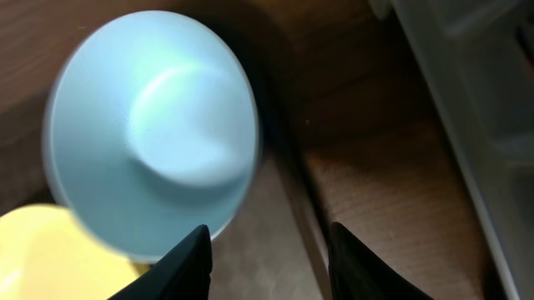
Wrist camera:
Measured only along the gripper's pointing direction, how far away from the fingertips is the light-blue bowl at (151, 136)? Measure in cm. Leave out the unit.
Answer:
9.5
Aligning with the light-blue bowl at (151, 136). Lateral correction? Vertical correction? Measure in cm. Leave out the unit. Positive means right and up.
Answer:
-7.6, 0.4
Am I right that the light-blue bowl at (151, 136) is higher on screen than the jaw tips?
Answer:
yes
